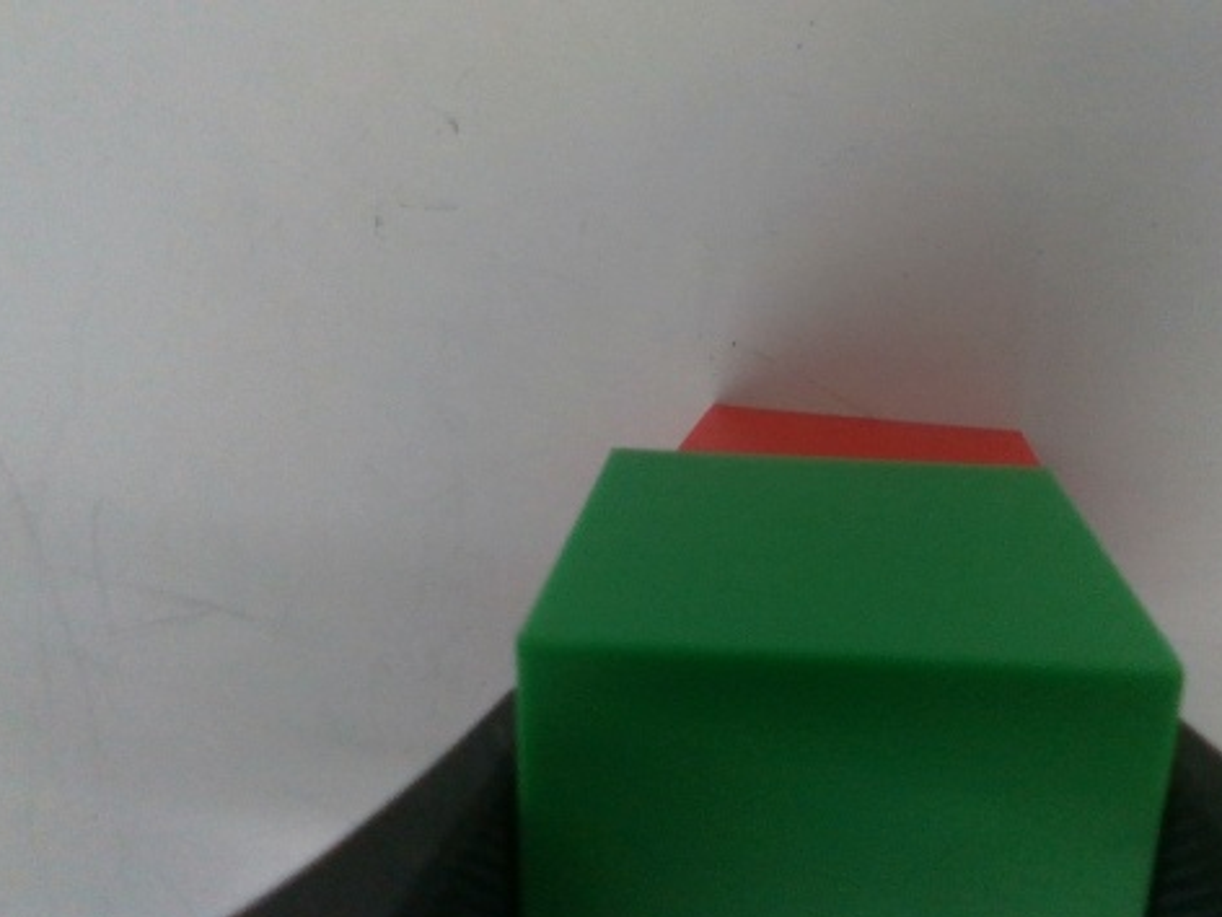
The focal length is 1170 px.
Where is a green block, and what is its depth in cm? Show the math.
Position in the image: (847, 700)
Endpoints: (516, 691), (1181, 691)
Size in pixels = 1181 - 516 = 665 px
Physical size ≈ 5.3 cm
Depth = focal length · physical size / size in pixels = 1170 · 5.3 / 665 = 9.3 cm
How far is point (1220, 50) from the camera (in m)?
0.161
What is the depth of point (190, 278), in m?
0.182
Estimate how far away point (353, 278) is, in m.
0.179
